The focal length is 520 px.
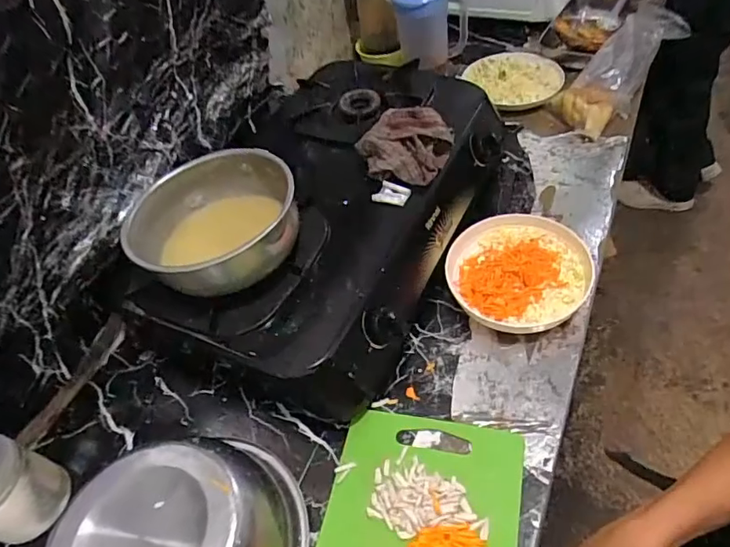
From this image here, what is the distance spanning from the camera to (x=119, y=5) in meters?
0.609

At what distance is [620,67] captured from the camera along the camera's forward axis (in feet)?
2.820

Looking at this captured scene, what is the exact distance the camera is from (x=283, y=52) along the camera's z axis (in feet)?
3.083

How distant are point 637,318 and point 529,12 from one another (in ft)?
2.899

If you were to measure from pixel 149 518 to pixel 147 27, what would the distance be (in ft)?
1.785

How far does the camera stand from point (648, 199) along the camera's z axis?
5.404 ft

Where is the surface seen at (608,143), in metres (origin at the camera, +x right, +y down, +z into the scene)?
(0.405, -0.216, 0.822)

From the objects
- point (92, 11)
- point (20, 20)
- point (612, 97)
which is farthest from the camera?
point (612, 97)

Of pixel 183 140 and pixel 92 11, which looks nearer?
pixel 92 11

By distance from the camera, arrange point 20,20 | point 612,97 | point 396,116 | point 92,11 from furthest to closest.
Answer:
point 612,97
point 396,116
point 92,11
point 20,20

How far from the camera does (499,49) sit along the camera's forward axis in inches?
39.95

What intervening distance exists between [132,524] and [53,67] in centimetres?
46.2

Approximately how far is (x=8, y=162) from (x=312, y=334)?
1.150 feet

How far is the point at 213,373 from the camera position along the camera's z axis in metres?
0.689

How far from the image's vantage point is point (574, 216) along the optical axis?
74.2cm

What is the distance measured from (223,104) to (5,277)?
1.200 ft

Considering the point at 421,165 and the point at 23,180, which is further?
the point at 421,165

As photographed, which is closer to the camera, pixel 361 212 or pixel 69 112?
pixel 69 112

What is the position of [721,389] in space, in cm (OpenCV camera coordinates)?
(93.6, 30.6, 127.4)

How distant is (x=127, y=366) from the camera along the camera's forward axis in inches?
28.19

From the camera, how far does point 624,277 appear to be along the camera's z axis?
147.1cm

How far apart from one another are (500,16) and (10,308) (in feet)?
3.253

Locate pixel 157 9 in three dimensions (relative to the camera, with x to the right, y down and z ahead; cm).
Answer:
(-24.9, -32.1, 65.0)
